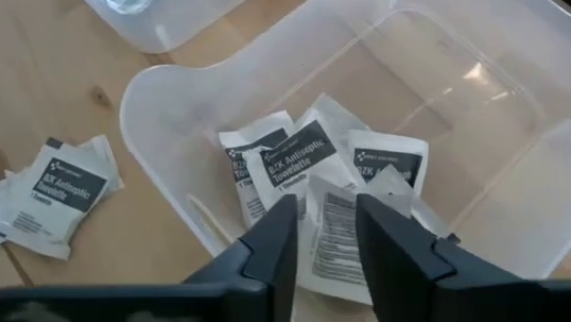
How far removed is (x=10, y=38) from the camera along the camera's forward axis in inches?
8.90

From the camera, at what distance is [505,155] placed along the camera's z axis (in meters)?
0.191

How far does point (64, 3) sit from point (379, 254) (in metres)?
0.259

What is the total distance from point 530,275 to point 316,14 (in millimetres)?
174

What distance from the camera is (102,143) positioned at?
202 millimetres

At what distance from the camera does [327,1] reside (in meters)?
0.172

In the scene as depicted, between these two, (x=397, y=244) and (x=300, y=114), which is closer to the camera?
(x=397, y=244)

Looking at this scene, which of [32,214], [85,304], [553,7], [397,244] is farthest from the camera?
[32,214]

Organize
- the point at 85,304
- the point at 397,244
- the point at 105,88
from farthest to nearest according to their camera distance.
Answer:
the point at 105,88 > the point at 397,244 > the point at 85,304

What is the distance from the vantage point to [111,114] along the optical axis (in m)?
0.208

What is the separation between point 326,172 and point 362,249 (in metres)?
0.081

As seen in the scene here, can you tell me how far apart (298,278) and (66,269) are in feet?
0.396

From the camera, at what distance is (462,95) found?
0.203 metres

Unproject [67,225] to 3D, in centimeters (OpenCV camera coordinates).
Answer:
(-11.3, 3.4, 18.4)

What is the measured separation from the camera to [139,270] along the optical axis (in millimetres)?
183

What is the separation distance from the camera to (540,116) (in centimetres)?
19.6

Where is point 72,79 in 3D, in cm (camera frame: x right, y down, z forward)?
(-13.0, -5.0, 21.6)

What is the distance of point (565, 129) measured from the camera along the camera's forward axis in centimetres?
19.3

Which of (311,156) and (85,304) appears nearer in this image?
(85,304)

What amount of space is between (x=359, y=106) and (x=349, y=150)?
0.039 meters

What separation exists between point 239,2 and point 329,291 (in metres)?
0.186

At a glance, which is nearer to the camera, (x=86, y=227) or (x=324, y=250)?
(x=324, y=250)

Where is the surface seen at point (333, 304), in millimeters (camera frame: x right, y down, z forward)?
(24, 72, 173)
